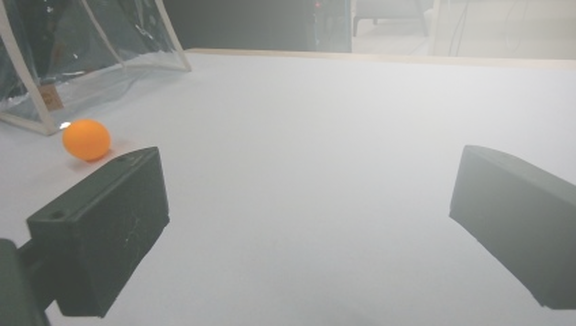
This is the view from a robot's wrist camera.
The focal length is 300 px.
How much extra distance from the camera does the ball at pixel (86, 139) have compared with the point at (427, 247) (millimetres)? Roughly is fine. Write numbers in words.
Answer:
One hundred seventeen millimetres.
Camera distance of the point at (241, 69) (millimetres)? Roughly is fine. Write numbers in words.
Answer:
Four hundred seventy-nine millimetres.
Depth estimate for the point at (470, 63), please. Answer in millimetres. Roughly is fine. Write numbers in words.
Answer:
Four hundred twenty-eight millimetres.
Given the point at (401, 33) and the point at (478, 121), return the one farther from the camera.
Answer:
The point at (401, 33).
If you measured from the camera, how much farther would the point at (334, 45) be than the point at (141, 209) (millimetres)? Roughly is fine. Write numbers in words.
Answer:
Two thousand one hundred fifteen millimetres.
